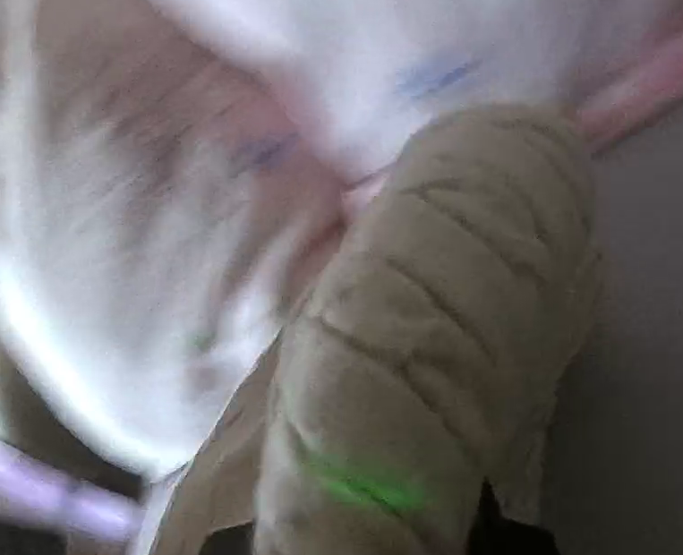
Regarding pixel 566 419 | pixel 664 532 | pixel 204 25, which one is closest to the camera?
pixel 664 532

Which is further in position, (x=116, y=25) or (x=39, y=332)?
(x=39, y=332)

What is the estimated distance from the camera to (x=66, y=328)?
329 mm

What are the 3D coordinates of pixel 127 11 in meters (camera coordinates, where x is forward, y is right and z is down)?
(0.223, -0.101, -0.128)

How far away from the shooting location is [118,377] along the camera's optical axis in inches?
13.38

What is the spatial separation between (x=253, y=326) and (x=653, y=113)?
8.00 inches

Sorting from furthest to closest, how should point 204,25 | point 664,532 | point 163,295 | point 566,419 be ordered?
point 163,295 → point 204,25 → point 566,419 → point 664,532

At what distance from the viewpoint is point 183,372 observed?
31.7 centimetres

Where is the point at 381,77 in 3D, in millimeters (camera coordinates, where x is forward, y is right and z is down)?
(170, 12, -66)

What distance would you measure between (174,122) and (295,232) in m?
0.078

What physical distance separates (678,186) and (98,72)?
244 millimetres

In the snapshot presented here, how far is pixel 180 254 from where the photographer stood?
0.265 metres

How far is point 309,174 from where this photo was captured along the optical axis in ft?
0.794

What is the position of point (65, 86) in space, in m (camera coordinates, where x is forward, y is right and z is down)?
(0.238, -0.137, -0.099)

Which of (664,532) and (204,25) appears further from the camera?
(204,25)

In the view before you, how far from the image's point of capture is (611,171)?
154 millimetres

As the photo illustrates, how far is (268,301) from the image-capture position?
0.260 metres

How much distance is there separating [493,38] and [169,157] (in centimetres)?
15.9

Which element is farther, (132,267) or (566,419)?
(132,267)

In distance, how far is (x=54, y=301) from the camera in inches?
12.54

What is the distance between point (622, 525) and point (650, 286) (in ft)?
0.193

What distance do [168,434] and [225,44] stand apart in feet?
0.917

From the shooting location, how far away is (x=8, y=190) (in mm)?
287
